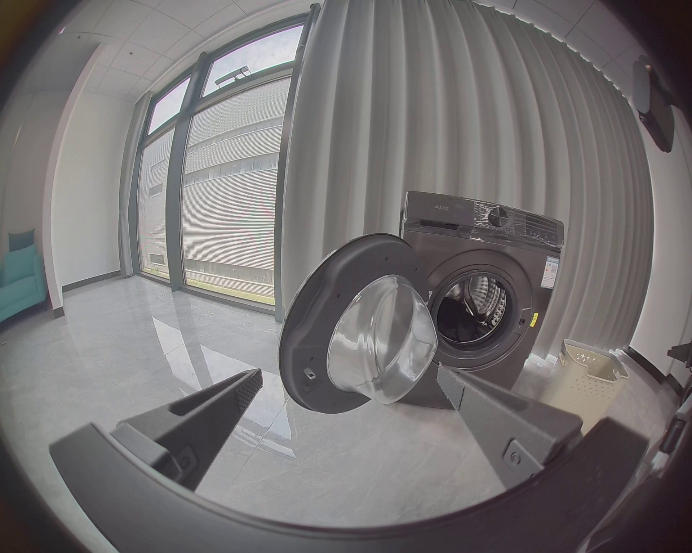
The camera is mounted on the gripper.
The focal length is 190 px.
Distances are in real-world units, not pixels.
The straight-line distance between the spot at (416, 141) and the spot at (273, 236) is 44.5 in.
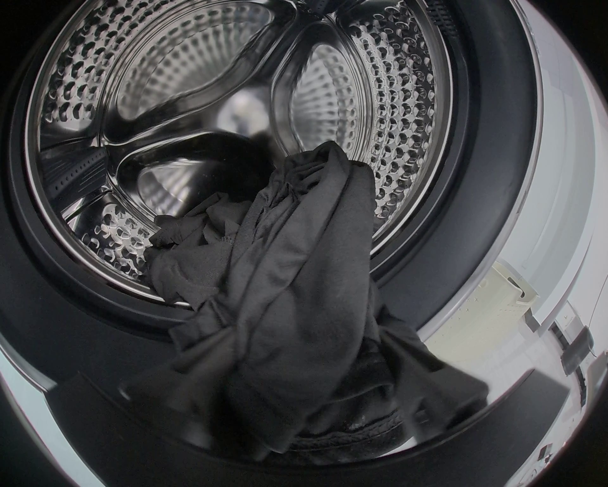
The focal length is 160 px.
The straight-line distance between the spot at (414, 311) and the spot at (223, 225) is 7.2 in.
